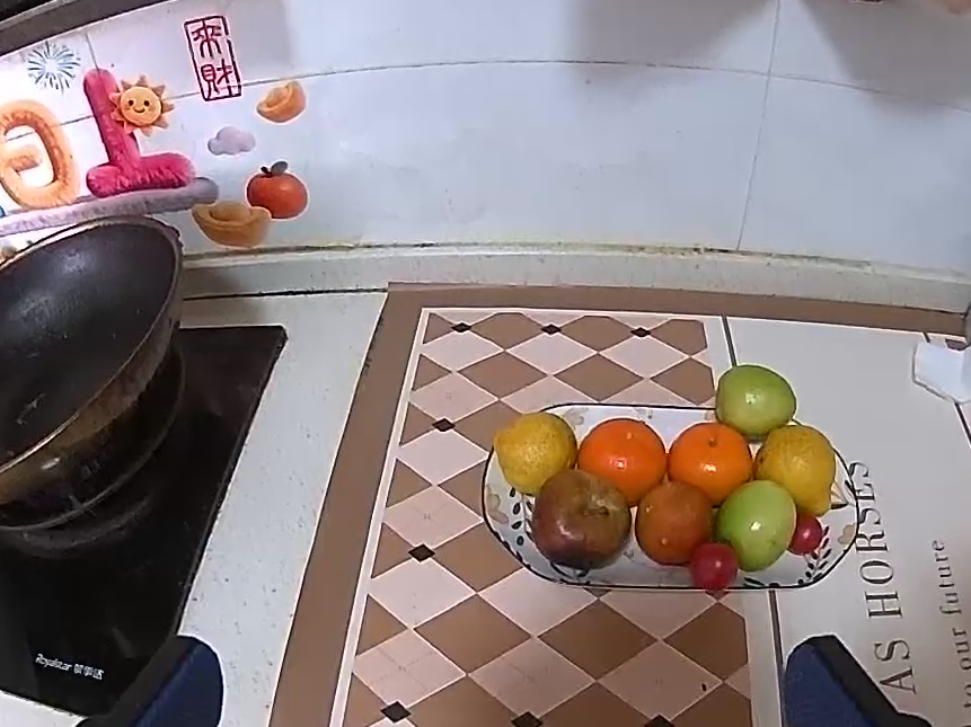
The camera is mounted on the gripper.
> Rotate this image 180 degrees: would the black wok then appear lower than the dark reddish apple?
[1] yes
[2] no
1
> Shove the black wok toward the dark reddish apple: does it go left or right in this picture?
[1] right
[2] left
1
> Using the usual image convention with the origin at the top-left corner, which has a greater row index: the dark reddish apple or the black wok?
[1] the dark reddish apple
[2] the black wok
1
> Which way would a fan aimed from the black wok at the dark reddish apple push the air, right or left as seen by the camera?
[1] left
[2] right
2
